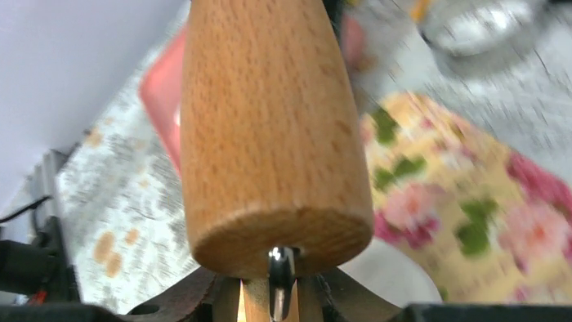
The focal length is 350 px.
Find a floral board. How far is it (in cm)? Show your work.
Position in the image: (504, 233)
Opposite edges: (440, 292), (523, 156)
Size in the image = sqrt((523 - 440)^2 + (292 - 156)^2) = 159 px
Physical size: about 8.5 cm
Distance = focal length * physical size / size in the image = 350 * 8.5 / 159 = 18.7 cm
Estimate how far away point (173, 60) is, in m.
0.497
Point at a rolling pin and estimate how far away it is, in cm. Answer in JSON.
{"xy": [278, 203], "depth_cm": 7.0}
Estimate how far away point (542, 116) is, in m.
0.204
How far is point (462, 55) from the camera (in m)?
0.219
